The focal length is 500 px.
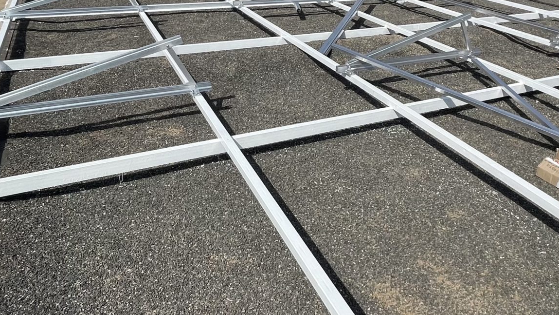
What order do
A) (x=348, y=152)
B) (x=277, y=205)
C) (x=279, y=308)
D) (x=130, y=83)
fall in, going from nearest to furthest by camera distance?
1. (x=279, y=308)
2. (x=277, y=205)
3. (x=348, y=152)
4. (x=130, y=83)

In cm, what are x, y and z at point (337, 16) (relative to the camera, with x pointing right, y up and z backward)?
(89, 208, -721)

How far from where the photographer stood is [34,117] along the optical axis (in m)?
4.31

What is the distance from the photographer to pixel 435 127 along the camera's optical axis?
3384 mm

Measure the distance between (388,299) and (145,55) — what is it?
9.85 feet

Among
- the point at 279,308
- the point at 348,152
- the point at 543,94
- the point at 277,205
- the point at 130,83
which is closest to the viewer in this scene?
the point at 279,308

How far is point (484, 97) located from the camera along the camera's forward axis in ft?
13.1

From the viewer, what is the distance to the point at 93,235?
2.93 metres

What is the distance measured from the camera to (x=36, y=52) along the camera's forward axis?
5.91 meters

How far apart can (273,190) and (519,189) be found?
4.81 ft

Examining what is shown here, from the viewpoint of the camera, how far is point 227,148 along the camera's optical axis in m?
3.36

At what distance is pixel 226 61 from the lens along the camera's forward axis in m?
5.38

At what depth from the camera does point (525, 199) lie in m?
2.88

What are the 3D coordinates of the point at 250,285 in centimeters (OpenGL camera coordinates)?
(-10, -59, -250)

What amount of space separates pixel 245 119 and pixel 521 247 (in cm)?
233

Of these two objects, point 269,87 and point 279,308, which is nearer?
point 279,308

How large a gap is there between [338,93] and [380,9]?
3600 mm

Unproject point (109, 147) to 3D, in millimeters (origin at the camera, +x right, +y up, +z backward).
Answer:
(-1131, 92, -3809)

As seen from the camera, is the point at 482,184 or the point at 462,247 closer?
the point at 462,247

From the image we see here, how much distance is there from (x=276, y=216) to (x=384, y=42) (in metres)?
3.98

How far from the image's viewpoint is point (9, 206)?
3.23m

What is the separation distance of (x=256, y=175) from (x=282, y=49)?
9.75 ft
